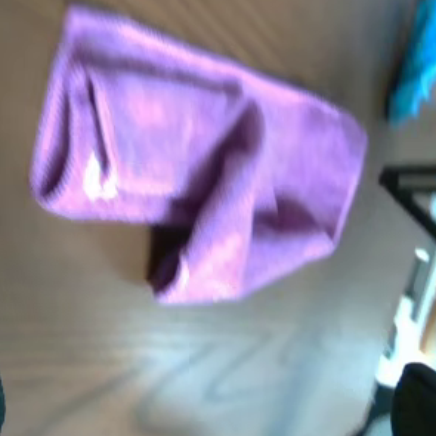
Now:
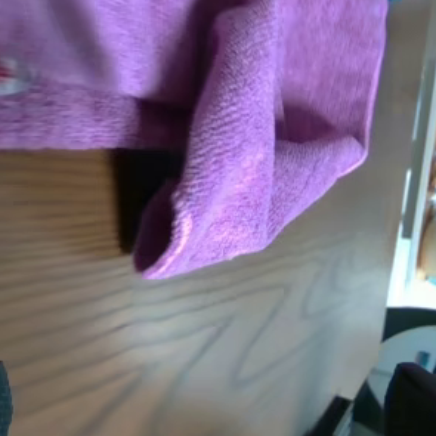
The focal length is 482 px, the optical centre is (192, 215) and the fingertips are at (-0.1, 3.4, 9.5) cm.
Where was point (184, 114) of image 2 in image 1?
[198, 208]
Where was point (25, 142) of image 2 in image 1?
[110, 218]
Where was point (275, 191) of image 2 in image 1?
[250, 262]
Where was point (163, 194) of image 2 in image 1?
[175, 253]
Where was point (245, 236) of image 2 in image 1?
[227, 289]
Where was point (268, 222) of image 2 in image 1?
[242, 282]
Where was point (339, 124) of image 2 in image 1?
[320, 220]
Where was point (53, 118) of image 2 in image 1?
[126, 207]
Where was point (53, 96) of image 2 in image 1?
[128, 197]
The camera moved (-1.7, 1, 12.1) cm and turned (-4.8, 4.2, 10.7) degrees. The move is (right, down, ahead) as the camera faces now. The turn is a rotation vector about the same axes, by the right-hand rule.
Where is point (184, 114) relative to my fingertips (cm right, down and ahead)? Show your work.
Same point in image 1: (198, 208)
Lens distortion: small
With the camera's turn undone = (198, 208) rotated by (4.8, -4.2, -10.7) degrees = (158, 170)
Shift in y = 170 - 114 = 56 px
Pixels from centre = 170 - 215 = -45 px
Depth = (focal length * move down - pixels from centre * move ahead) / shift = (482 * 1 - (-45) * 12.1) / 56 = (482 - (-544.5)) / 56 = 1026.5 / 56 = 18.3 cm
Right of the camera = (x - centre x) * depth / focal length = (184 - 192) * 18.3 / 482 = -0.3 cm
Down from the camera = (y - centre y) * depth / focal length = (114 - 215) * 18.3 / 482 = -3.8 cm
Offset = (right, down, depth) - fingertips = (-0.3, -3.8, 18.3) - (-0.1, 3.4, 9.5) = (-0.2, -7.2, 8.8) cm
Between the fingers? no
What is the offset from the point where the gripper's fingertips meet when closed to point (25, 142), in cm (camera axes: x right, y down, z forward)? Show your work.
Same point in image 1: (110, 218)
Lens distortion: small
With the camera's turn undone = (110, 218) rotated by (4.8, -4.2, -10.7) degrees = (71, 196)
Shift in y = 196 - 142 = 54 px
Pixels from centre = 196 - 215 = -19 px
Depth = (focal length * move down - pixels from centre * move ahead) / shift = (482 * 1 - (-19) * 12.1) / 54 = (482 - (-229.9)) / 54 = 711.9 / 54 = 13.2 cm
Right of the camera = (x - centre x) * depth / focal length = (25 - 192) * 13.2 / 482 = -4.6 cm
Down from the camera = (y - centre y) * depth / focal length = (142 - 215) * 13.2 / 482 = -2.0 cm
Offset = (right, down, depth) - fingertips = (-4.6, -2.0, 13.2) - (-0.1, 3.4, 9.5) = (-4.5, -5.4, 3.7) cm
Between the fingers? no
